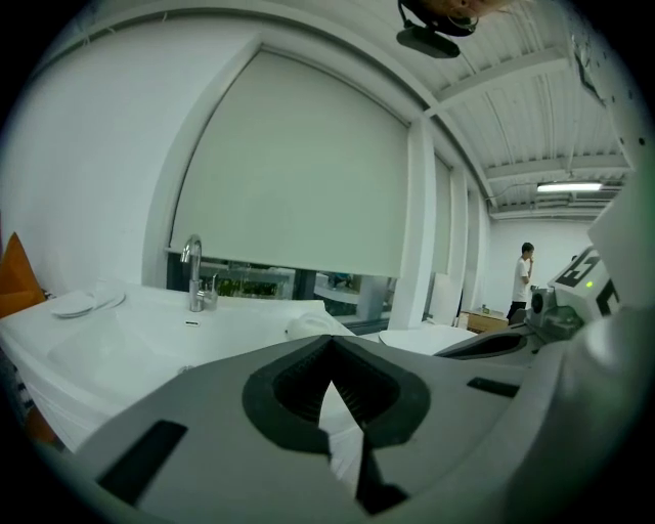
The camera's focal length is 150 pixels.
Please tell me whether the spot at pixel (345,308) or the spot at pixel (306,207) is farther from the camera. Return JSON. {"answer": "spot at pixel (345,308)"}
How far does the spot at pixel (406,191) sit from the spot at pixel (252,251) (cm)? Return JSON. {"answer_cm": 126.3}
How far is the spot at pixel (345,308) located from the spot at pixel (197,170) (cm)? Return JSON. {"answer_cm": 166.8}
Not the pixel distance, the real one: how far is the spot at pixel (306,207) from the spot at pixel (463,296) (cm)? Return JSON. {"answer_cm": 273.3}
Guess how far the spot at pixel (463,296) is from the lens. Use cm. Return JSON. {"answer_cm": 199.8}
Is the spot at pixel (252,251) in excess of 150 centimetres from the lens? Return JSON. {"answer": false}
